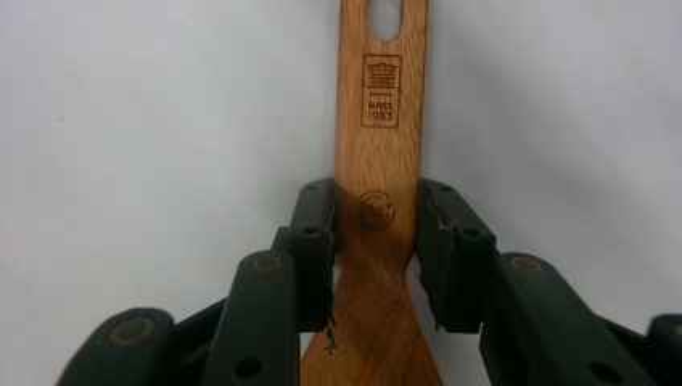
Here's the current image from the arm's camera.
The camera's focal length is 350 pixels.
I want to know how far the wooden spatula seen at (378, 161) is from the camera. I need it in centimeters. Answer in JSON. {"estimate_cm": 9.0}
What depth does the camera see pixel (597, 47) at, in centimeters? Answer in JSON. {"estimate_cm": 10.9}
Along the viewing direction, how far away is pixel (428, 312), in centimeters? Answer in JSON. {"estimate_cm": 9.9}
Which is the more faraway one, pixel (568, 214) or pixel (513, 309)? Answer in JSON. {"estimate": "pixel (568, 214)"}
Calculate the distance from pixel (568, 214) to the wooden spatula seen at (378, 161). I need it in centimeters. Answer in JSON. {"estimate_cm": 7.2}
